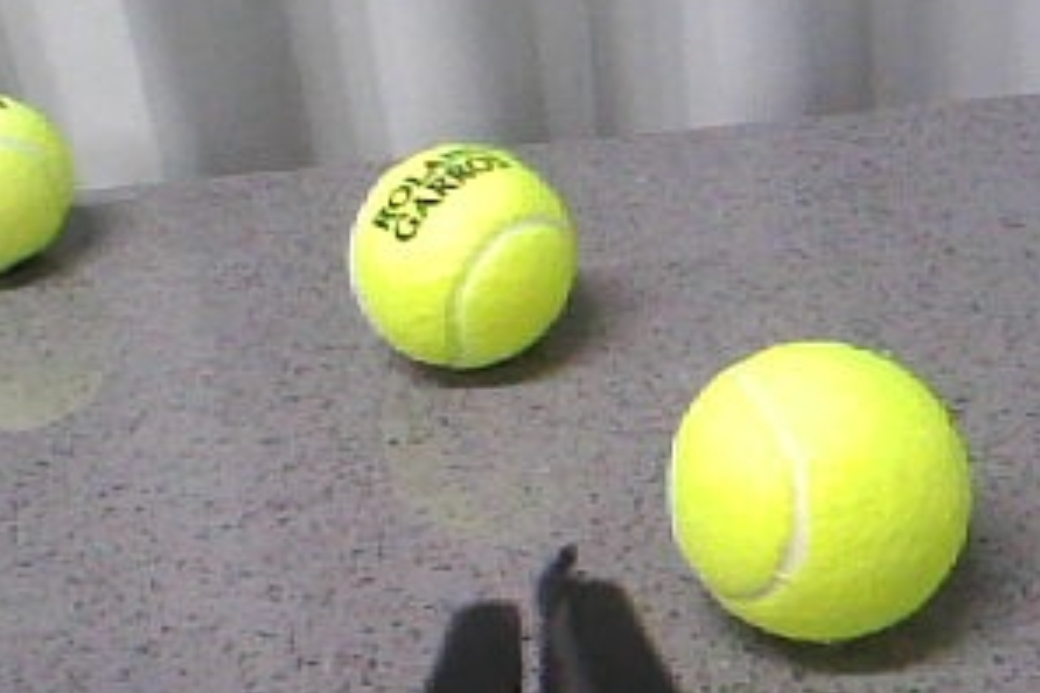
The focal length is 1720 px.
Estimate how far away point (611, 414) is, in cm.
49.3
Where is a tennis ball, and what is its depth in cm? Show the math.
Location: (821, 481)
Edge pixels: (670, 491), (968, 491)
Size in pixels = 968 - 670 = 298 px
True size ≈ 6.5 cm
Depth = focal length * true size / size in pixels = 1720 * 6.5 / 298 = 37.5 cm
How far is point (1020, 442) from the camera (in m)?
0.455
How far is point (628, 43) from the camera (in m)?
0.697
